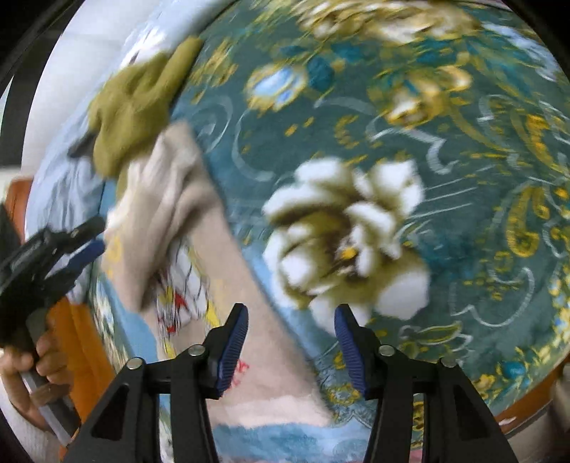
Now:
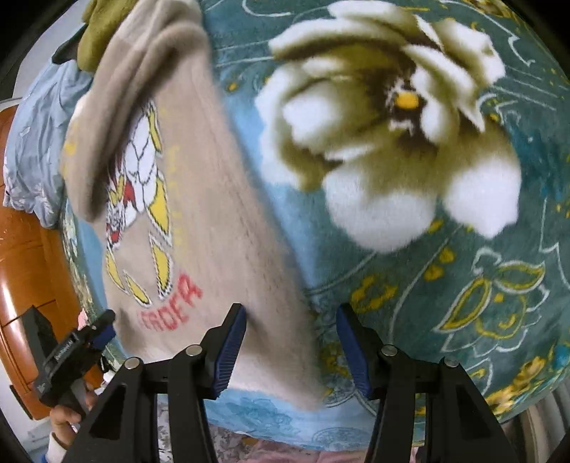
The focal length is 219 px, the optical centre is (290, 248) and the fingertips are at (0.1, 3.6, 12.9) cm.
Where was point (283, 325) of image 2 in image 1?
[297, 378]
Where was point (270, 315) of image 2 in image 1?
[289, 373]
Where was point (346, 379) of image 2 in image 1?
[345, 406]
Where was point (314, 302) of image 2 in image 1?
[315, 365]
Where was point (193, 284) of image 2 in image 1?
[243, 362]
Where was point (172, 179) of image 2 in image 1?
[220, 302]
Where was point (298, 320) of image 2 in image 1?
[306, 375]
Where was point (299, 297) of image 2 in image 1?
[305, 364]
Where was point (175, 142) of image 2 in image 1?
[215, 276]
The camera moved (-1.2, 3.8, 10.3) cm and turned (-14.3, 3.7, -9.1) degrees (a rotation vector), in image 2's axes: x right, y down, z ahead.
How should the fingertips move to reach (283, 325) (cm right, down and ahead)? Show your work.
In image 1: (297, 378)
Lens distortion: too large to triangulate
Depth ~ 12.5 cm
Right of the camera ~ -0.4 cm
Down from the camera ~ 4.6 cm
From the fingertips = (right, down, depth) - fingertips = (-0.4, 4.6, 12.5) - (0.1, 3.6, 12.9) = (-0.5, 1.0, -0.4) cm
If I closed now, would that point be between the fingertips? yes
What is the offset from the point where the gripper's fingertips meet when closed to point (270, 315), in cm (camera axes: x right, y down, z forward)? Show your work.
In image 1: (289, 373)
Lens distortion: too large to triangulate
Depth ~ 12.6 cm
Right of the camera ~ -1.2 cm
Down from the camera ~ 4.0 cm
From the fingertips = (right, down, depth) - fingertips = (-1.2, 4.0, 12.6) - (0.1, 3.6, 12.9) = (-1.3, 0.4, -0.3) cm
If I closed now, would that point be between the fingertips? yes
